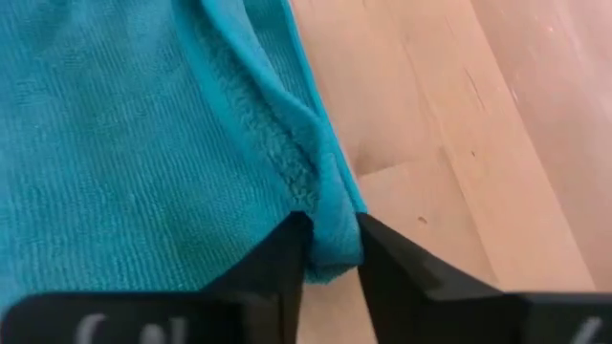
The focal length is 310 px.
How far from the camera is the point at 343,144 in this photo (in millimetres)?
148

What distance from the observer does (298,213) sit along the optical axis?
99 mm

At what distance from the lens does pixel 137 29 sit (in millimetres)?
133

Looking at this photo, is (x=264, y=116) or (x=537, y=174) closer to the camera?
(x=264, y=116)

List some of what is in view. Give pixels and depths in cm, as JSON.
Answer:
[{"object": "cloth", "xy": [114, 143], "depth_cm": 12.3}]

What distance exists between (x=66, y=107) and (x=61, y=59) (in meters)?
0.021

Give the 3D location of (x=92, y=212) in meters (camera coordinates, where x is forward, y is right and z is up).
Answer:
(0.116, -0.080, -0.015)

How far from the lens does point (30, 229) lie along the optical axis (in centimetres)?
11.1

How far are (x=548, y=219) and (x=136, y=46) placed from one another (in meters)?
0.209

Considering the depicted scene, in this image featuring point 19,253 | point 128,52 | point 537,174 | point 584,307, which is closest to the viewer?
point 584,307

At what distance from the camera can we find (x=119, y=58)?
0.131 meters

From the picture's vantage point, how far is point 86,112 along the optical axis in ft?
0.408

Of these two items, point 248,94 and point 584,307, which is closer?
point 584,307

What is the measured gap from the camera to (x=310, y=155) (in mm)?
125

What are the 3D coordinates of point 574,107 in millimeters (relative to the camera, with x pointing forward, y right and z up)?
(163, 142, 35)

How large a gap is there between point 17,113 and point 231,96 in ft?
0.268

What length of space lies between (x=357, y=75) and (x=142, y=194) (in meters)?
0.110

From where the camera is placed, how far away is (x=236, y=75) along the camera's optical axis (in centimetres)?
13.1
